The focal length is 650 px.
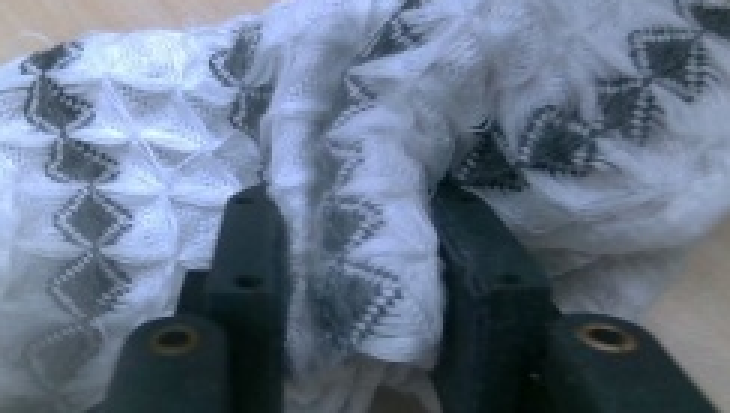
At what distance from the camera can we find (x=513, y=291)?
7.2 centimetres

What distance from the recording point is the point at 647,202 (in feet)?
0.30

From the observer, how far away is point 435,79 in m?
0.09

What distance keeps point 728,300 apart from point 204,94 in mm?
96

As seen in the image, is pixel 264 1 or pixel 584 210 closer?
pixel 584 210

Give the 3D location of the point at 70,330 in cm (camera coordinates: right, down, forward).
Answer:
(-4.1, 1.7, 8.7)

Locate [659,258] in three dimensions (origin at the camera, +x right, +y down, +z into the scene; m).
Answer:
(0.043, 0.008, 0.102)

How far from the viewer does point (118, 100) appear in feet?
0.33

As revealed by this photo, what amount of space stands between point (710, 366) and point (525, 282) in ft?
0.20

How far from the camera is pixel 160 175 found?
9.5cm

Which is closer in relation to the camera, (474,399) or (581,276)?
(474,399)

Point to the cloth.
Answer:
(109, 187)

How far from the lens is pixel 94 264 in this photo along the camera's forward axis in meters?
0.09

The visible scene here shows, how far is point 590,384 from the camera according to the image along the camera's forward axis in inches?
2.50

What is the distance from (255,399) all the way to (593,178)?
0.05 m

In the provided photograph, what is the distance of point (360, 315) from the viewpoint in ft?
0.25

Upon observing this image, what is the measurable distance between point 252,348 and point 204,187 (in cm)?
3.4

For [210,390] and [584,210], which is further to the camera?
[584,210]
